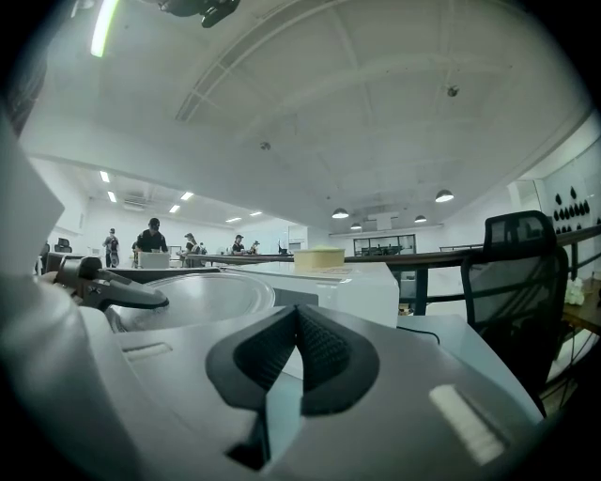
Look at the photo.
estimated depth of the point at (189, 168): 2.31 m
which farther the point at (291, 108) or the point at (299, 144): the point at (299, 144)
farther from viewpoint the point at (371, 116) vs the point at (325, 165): the point at (325, 165)
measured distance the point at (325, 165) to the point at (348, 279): 3.64 m
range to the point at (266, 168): 3.09 m
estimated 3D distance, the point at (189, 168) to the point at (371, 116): 3.66 m
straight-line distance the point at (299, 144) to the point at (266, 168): 0.93 m
